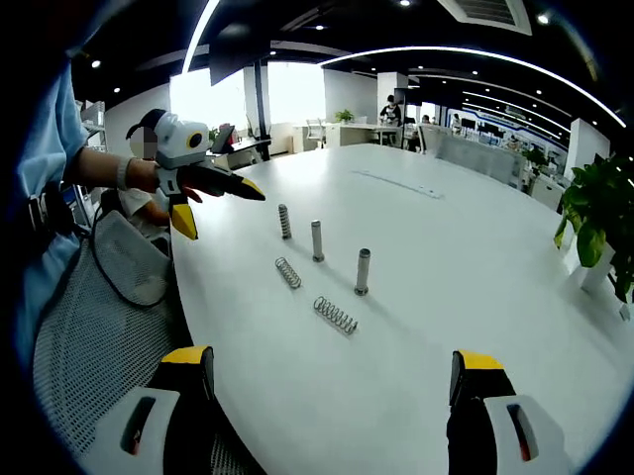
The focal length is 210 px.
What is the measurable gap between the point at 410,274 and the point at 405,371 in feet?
0.452

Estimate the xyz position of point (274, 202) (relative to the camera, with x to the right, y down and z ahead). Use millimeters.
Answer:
(-123, -121, 474)

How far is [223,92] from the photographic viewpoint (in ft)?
9.419

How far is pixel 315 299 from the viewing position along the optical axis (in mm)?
242

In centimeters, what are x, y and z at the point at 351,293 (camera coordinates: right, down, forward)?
(2.9, 4.7, 24.8)

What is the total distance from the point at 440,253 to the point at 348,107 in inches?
229.33

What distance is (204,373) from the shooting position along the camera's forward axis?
7.1 cm

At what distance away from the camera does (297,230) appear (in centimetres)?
36.6

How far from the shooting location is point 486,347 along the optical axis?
16.6 cm

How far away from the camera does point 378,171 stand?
26.06 inches

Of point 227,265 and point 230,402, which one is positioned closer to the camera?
point 230,402

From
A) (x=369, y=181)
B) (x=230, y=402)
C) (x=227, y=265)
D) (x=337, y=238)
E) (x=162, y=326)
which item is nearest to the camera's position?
(x=230, y=402)

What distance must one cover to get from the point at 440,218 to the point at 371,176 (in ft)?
0.963

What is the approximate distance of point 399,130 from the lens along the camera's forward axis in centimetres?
343.4

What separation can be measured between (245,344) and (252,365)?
26 millimetres

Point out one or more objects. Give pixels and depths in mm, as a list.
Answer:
- bare pin (364,271): 225 mm

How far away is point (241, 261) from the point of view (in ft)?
0.986

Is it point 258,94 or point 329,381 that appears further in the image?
point 258,94
